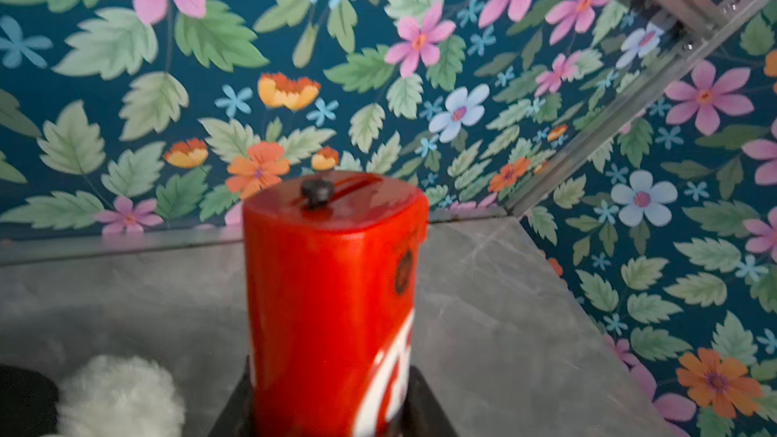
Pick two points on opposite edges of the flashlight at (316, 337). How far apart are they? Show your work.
True size ≈ 3.1 cm
Edges: (251, 337), (411, 337)
Apparent size = 411 - 251 = 160 px
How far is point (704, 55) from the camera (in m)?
0.55
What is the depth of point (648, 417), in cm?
55.3
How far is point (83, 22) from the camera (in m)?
0.24
